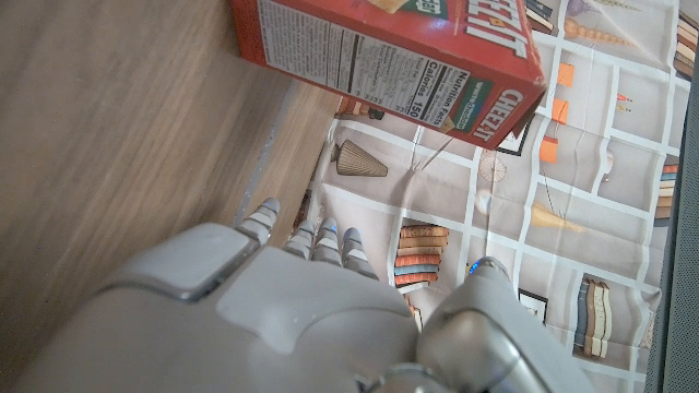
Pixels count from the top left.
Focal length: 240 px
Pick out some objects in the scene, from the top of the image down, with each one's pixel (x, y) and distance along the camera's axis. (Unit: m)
- red Cheez-It box: [466, 70]; 0.135 m
- bookshelf print fabric: [576, 212]; 0.578 m

